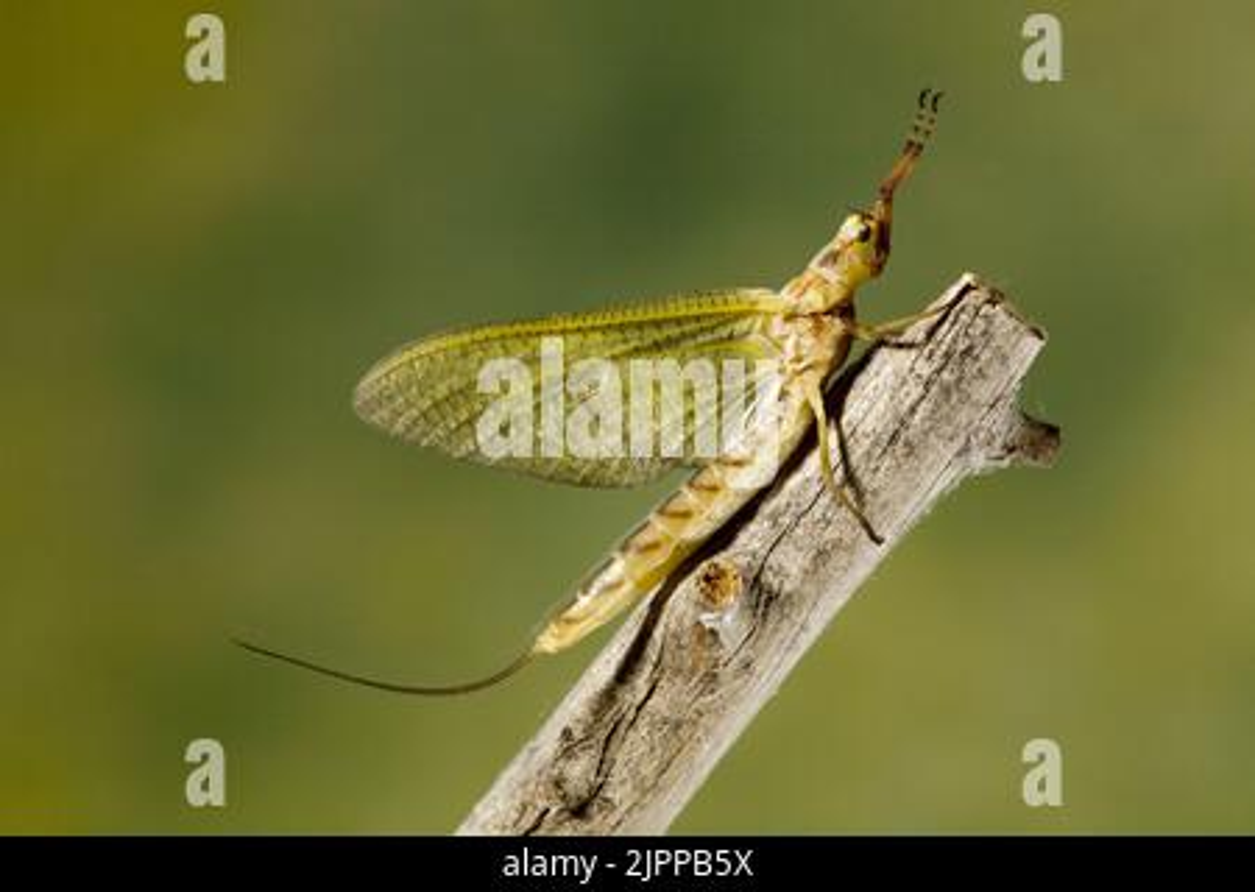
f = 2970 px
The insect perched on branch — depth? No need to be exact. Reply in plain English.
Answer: About 14 cm from the camera.
